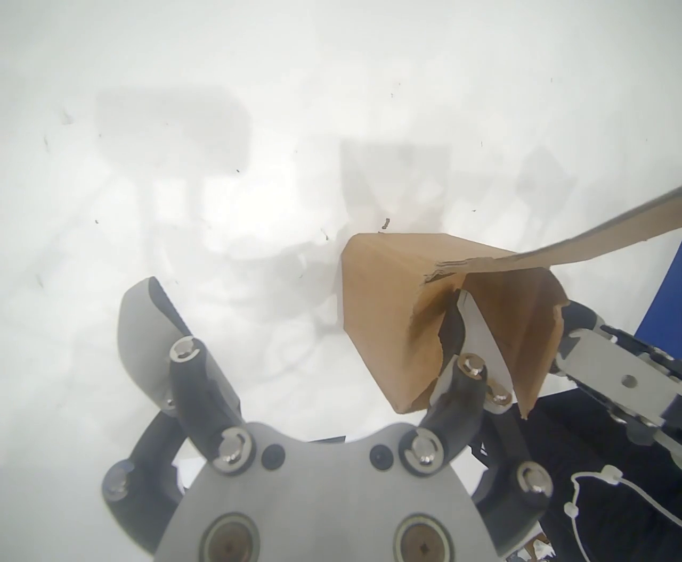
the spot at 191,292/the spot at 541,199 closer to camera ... The spot at 191,292
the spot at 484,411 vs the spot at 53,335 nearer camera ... The spot at 484,411
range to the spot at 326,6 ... 12 centimeters
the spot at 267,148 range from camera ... 14 centimeters
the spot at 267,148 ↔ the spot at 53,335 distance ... 17 centimeters
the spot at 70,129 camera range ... 11 centimeters
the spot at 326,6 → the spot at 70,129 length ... 14 centimeters
